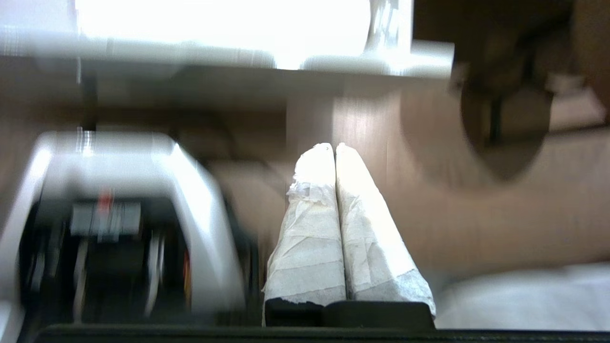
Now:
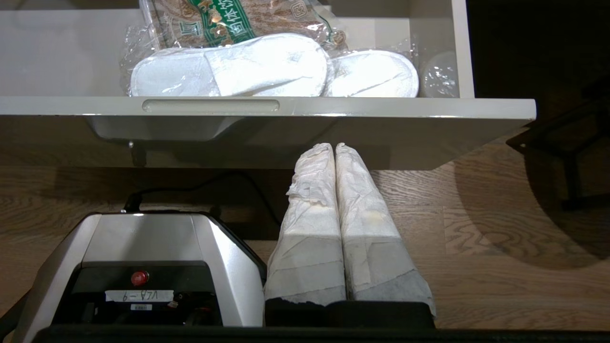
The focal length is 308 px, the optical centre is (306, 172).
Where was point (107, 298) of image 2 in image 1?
[73, 226]
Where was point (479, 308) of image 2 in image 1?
[409, 225]
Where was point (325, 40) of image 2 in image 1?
out of view
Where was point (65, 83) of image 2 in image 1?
out of view
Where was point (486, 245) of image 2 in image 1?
[421, 173]
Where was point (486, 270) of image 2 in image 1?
[418, 194]
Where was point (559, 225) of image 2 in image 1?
[481, 156]
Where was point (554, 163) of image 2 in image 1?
[484, 102]
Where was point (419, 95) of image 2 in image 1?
[368, 36]
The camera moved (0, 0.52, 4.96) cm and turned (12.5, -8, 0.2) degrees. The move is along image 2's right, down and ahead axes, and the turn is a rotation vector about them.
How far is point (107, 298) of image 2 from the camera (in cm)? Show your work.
In image 1: (73, 226)
Lens distortion: small
Without the rotation = (73, 226) rotated by (-12.5, 8, -0.2) degrees = (123, 291)
Shift in x = 123 − 107 = 16 px
Pixels from centre = 123 − 306 = -183 px
Depth = (focal length × move right − pixels from centre × move ahead) ÷ shift = (308 × 0 − (-183) × 4.96) ÷ 16 = (0 − (-907.68)) ÷ 16 = 907.68 ÷ 16 = 56.7 cm
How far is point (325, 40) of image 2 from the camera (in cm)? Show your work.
In image 1: out of view, so can't triangulate
Depth ≈ 48.0 cm
